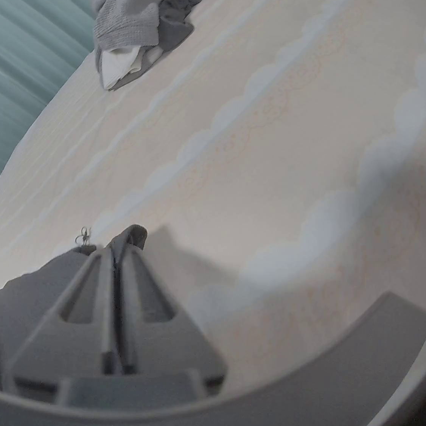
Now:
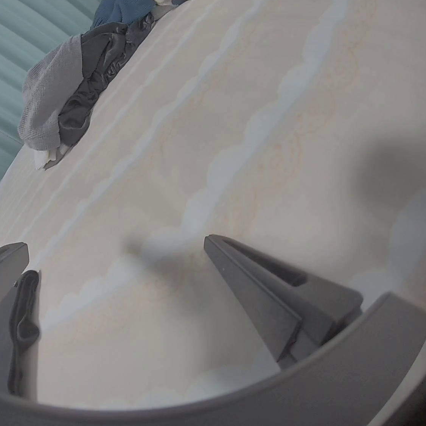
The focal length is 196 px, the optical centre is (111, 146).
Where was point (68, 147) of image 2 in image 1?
[162, 52]
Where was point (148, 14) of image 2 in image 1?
out of view
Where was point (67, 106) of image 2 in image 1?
[163, 4]
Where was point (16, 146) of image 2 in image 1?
[39, 107]
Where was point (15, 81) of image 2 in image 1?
[44, 36]
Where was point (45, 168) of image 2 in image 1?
[117, 86]
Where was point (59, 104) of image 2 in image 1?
out of view
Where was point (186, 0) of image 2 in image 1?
out of view
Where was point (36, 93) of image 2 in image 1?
out of view
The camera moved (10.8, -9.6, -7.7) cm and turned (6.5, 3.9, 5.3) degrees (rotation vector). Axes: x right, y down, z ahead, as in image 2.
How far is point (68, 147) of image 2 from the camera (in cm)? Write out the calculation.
In image 1: (162, 52)
Lens distortion: too large to triangulate
Depth ≈ 32.0 cm
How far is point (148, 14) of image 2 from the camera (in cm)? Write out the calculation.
In image 1: out of view, so can't triangulate
Depth ≈ 32.7 cm
